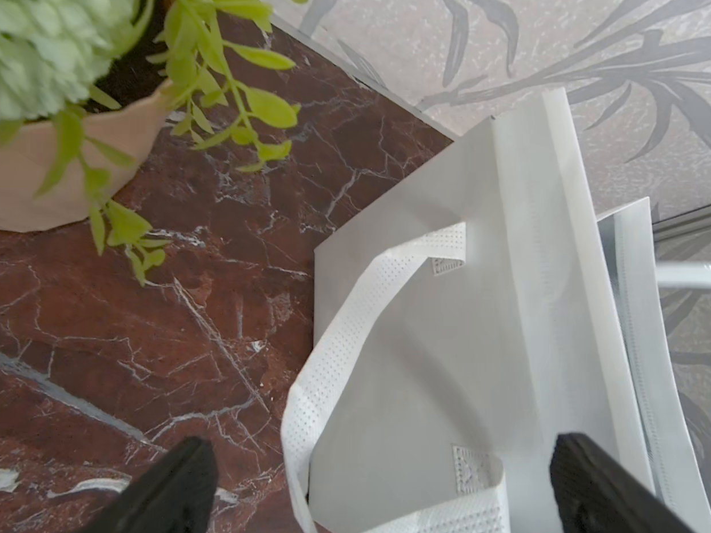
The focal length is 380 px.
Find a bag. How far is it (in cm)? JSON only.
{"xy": [470, 357], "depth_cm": 20.9}
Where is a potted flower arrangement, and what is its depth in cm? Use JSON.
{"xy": [28, 16], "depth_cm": 8.0}
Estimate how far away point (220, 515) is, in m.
0.31
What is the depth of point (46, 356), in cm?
27.4
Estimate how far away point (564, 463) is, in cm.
9.0
